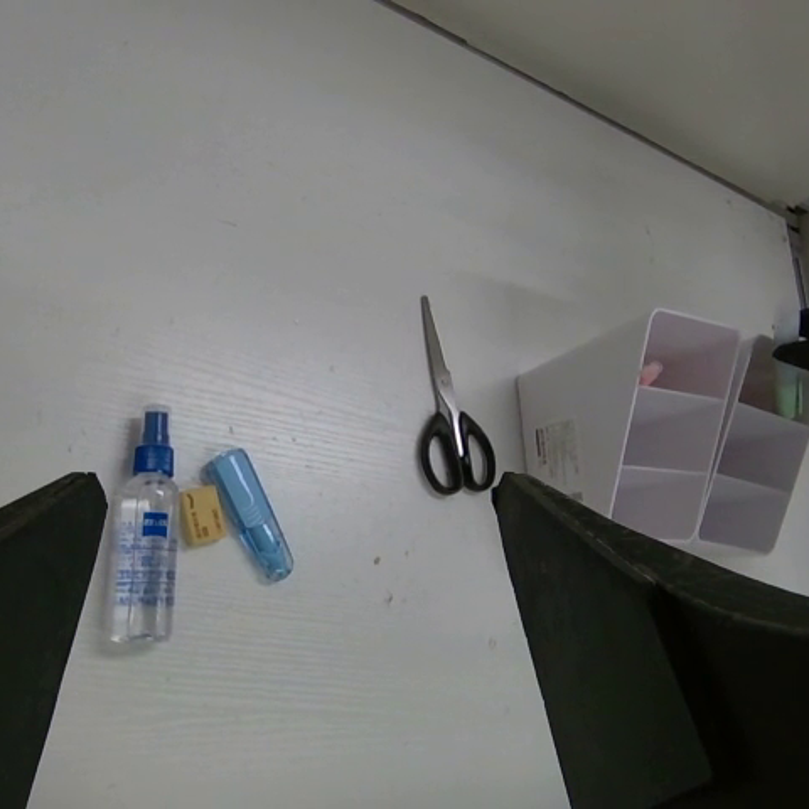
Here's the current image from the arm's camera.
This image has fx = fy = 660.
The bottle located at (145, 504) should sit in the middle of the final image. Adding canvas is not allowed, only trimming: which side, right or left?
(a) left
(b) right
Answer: b
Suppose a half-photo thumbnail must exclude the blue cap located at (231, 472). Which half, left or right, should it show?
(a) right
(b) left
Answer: a
